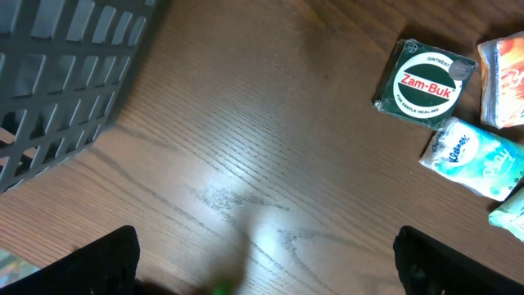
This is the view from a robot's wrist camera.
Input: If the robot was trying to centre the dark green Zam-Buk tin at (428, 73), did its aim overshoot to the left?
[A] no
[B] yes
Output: [B]
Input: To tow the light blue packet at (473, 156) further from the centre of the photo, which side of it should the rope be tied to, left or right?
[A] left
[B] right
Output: [B]
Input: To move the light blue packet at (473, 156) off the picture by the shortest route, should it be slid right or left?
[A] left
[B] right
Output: [B]
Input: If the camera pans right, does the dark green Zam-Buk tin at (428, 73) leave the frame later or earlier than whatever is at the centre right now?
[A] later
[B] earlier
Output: [A]
